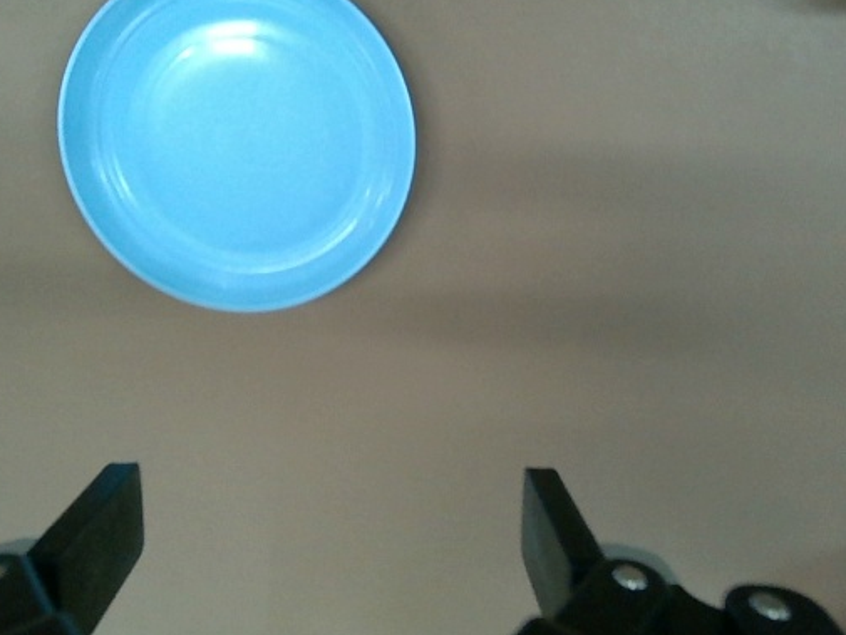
How far away along the pointing direction is the blue plate at <237, 119> from the gripper fingertips? Reply in plain English. -> Around 0.225 m to go.
Which way is the blue plate at <237, 119> from the fingertips, left or right, and how far? Reply in plain English. -> Roughly 0.070 m to the left for the blue plate at <237, 119>.
Determine the vertical component, in the gripper camera image, of the blue plate at <237, 119>'s offset from the gripper's pointing line. Reply in plain English. -> Moving 0.108 m up aligns it.
